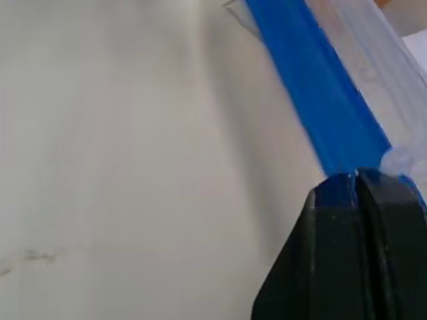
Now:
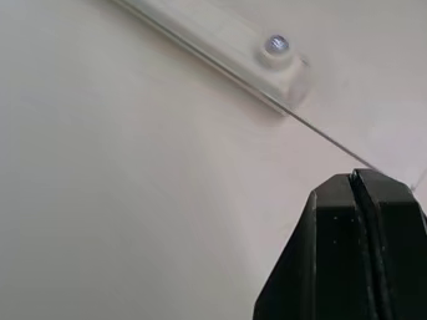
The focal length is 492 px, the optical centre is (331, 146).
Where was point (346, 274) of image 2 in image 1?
on the gripper
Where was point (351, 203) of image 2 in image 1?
on the gripper
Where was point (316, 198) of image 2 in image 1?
on the gripper
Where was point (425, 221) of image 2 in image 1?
on the gripper
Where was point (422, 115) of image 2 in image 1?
out of view
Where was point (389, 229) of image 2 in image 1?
on the gripper
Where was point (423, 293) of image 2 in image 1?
on the gripper
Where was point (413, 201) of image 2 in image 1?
on the gripper
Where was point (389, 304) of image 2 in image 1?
on the gripper
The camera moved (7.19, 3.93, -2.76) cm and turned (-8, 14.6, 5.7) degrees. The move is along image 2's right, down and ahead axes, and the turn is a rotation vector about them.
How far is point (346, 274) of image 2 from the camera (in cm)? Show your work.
Same point in image 1: it moves with the camera, so can't triangulate
Depth by eye ≈ 6.4 cm
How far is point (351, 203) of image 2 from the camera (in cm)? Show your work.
Same point in image 1: it moves with the camera, so can't triangulate
Depth by eye ≈ 7.7 cm
